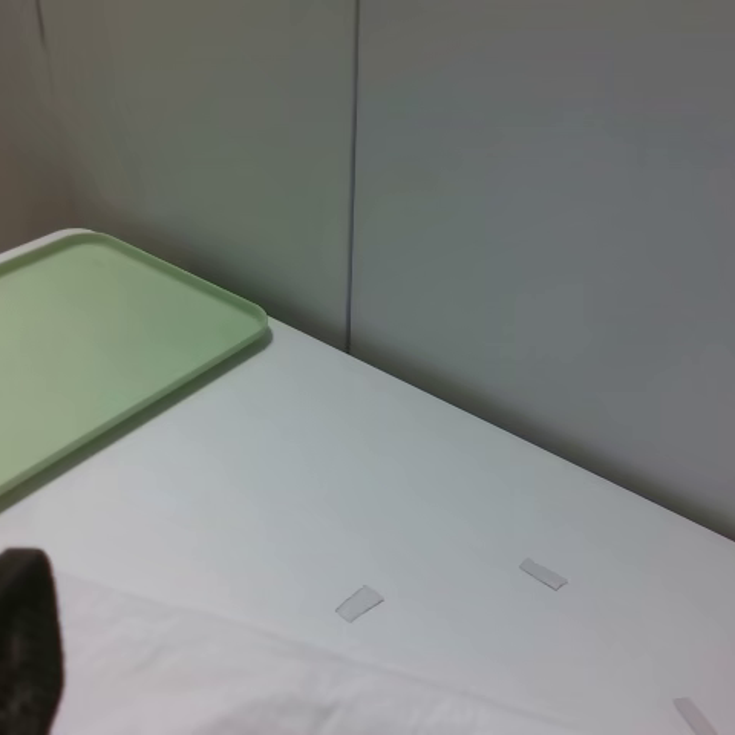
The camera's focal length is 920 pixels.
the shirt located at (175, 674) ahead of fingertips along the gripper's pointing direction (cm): 31.1
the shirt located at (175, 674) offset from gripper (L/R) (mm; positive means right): -118
